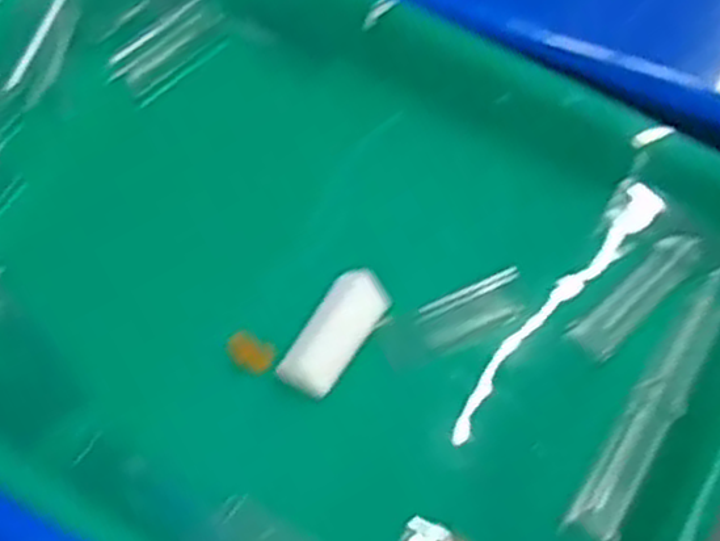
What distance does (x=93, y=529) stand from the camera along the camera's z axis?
29.5cm

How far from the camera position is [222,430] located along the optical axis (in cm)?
33.6

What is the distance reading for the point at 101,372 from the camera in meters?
0.35

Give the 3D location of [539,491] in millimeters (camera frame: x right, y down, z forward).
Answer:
(61, 75, 337)

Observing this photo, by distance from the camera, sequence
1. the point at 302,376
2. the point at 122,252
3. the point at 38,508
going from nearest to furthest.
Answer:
the point at 38,508, the point at 302,376, the point at 122,252

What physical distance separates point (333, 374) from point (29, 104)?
169 millimetres

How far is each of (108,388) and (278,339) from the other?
63 mm

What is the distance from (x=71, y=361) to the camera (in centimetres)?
34.9

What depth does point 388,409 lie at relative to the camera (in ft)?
1.14

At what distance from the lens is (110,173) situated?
1.298 feet

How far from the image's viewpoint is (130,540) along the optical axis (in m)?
0.30

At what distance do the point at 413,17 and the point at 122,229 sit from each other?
0.15 meters

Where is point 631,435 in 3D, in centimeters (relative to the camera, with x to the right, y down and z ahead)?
(9.4, 5.7, 34.8)

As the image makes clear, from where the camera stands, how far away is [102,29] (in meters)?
0.41

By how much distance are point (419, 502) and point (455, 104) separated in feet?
0.55

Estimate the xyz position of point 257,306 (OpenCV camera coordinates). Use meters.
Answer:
(-0.039, 0.014, 0.375)

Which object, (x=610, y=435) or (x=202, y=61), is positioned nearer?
(x=610, y=435)

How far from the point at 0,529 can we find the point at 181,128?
184 millimetres

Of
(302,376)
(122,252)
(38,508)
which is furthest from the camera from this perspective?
(122,252)

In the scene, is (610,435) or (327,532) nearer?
(327,532)

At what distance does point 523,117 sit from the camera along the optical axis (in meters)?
0.40

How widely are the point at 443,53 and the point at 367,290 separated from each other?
114mm
